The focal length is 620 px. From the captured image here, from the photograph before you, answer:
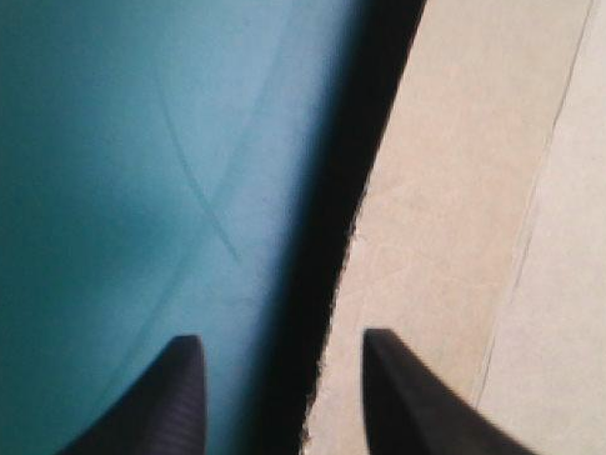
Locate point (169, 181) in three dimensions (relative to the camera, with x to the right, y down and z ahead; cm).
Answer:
(-5.0, -1.7, 22.8)

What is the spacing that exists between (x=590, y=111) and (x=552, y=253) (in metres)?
0.066

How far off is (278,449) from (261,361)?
0.124 feet

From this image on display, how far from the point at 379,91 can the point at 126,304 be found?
0.129 metres

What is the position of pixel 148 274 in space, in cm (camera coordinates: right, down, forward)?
(-5.8, 1.8, 22.9)

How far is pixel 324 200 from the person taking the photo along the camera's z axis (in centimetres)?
24.9

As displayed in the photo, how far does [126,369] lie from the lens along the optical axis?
0.230 metres

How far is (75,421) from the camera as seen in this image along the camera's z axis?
0.225 meters

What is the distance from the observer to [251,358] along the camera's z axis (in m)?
0.247

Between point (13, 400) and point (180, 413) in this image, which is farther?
point (13, 400)

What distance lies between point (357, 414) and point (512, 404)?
0.304 ft

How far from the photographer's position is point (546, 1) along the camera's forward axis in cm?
27.4

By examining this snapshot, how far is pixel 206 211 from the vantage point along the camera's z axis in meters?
0.234

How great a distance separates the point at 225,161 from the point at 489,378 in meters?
0.156

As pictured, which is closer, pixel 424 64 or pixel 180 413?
pixel 180 413

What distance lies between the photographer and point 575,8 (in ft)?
0.914

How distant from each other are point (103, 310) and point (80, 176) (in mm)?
49

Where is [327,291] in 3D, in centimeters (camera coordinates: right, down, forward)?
(1.0, 2.6, 25.3)

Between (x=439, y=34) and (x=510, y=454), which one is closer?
(x=510, y=454)

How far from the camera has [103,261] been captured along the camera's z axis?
22.3cm

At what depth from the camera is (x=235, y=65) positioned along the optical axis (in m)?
0.232
